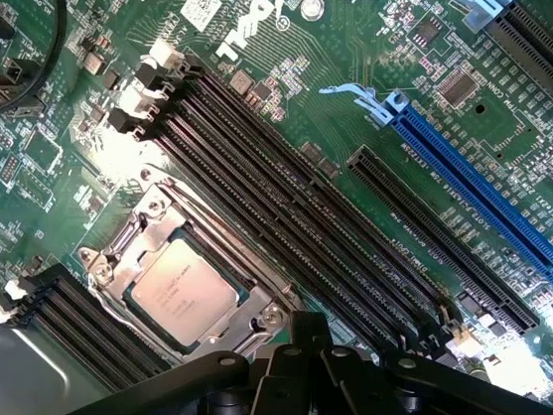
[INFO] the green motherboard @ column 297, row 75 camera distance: 5.7 in
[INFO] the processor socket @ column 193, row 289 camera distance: 6.8 in
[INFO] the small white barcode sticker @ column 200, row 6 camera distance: 5.8 in
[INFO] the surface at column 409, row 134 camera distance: 5.1 in
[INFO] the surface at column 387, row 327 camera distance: 6.2 in
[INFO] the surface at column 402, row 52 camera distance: 5.3 in
